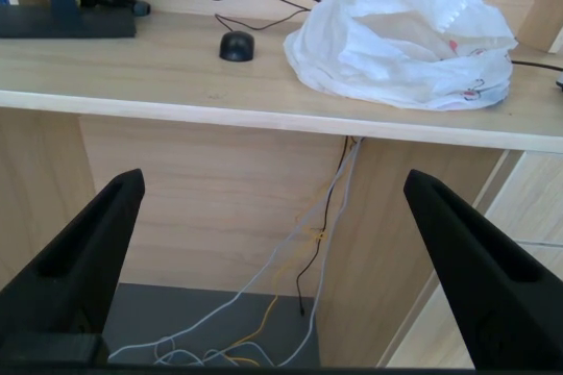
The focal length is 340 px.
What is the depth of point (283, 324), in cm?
117.5
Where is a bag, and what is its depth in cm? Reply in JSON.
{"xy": [360, 50], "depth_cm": 31.9}
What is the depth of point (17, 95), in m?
0.368
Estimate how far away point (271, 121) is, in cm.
37.4
